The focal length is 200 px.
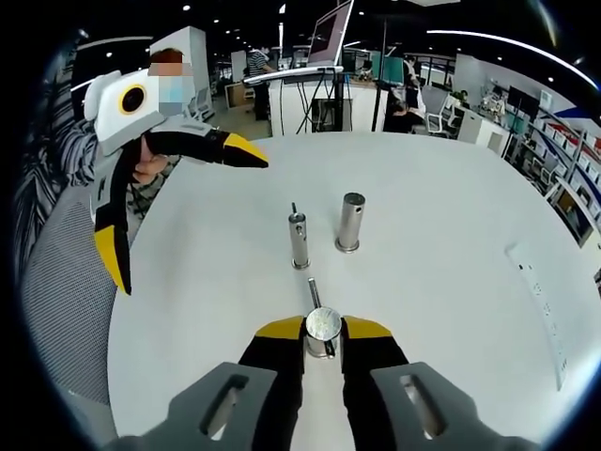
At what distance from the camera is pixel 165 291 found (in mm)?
171

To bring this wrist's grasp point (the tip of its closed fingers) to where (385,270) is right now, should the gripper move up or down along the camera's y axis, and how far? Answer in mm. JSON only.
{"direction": "up", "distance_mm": 20}

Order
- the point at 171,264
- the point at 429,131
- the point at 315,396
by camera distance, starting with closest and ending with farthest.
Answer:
1. the point at 315,396
2. the point at 171,264
3. the point at 429,131

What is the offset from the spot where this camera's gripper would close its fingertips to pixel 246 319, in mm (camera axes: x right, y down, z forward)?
(-63, 19, 34)

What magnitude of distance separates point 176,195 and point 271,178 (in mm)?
184

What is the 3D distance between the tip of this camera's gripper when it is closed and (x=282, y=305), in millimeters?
55

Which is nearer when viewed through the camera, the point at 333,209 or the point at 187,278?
the point at 187,278

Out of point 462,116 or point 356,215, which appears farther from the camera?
point 462,116

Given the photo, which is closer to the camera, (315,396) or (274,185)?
(315,396)

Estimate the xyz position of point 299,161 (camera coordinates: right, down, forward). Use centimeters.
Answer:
(-2.6, -13.0, 35.8)

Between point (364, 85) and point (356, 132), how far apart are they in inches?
70.14

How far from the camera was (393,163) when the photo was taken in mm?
357

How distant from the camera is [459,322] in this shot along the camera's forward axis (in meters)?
0.144

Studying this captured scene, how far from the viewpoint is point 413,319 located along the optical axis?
6.09 inches

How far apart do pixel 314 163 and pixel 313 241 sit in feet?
0.610

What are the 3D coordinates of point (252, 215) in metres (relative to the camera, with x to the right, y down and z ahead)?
(-0.080, -0.019, 0.253)

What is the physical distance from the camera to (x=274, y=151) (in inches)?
15.43

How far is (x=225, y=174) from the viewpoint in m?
0.335

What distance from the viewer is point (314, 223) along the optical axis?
0.243 metres

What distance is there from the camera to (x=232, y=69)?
320.8 cm

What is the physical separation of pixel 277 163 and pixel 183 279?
0.844ft

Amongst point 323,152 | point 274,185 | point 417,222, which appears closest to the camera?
point 417,222

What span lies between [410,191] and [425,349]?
24.1 cm

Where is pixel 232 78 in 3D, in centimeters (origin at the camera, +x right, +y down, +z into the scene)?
(-189.3, -357.9, 338.5)

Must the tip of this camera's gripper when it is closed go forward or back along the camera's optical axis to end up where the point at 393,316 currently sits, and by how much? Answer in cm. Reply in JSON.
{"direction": "forward", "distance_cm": 3.4}

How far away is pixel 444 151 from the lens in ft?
1.447

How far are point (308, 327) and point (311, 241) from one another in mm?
129
